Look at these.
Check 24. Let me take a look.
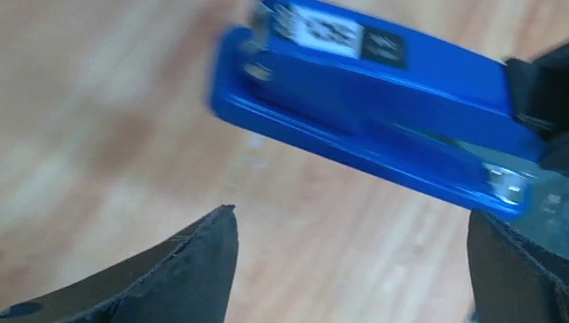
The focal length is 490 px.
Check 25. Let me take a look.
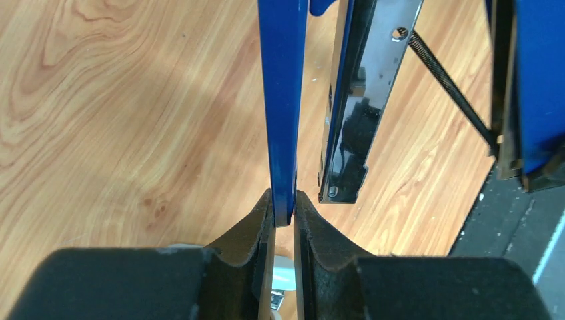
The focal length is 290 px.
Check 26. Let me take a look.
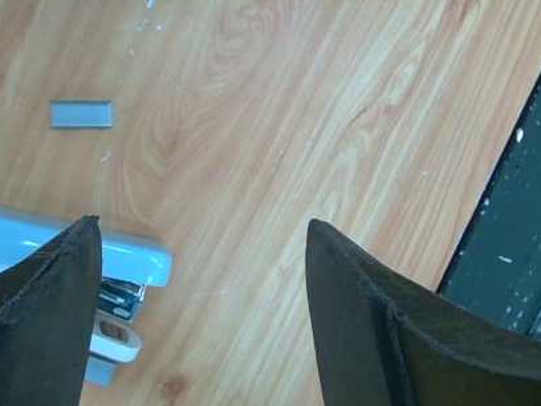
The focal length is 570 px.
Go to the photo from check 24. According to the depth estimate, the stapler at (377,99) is 14.3 cm from the camera.
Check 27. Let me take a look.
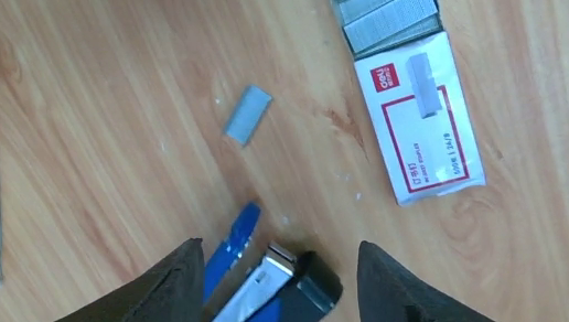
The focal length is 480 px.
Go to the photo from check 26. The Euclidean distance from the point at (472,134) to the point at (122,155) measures 19.3 cm.
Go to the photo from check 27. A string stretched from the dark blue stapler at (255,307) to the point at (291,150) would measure 8.3 cm.
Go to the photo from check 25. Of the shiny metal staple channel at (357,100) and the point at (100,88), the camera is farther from the point at (100,88).
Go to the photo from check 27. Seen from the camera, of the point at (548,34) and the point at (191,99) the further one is the point at (191,99).
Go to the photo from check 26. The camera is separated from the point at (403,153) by 32.0 cm.
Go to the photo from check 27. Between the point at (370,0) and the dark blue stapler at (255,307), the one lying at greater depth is the dark blue stapler at (255,307).
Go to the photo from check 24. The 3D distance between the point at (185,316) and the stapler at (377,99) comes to 7.8 cm.
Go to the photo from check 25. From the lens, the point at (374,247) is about 26.8 cm away.
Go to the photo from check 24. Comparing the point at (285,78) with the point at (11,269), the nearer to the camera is the point at (285,78).
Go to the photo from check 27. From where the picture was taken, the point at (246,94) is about 22.7 cm away.
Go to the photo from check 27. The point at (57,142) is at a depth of 26.5 cm.
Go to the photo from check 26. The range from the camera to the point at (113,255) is 25.4 cm.
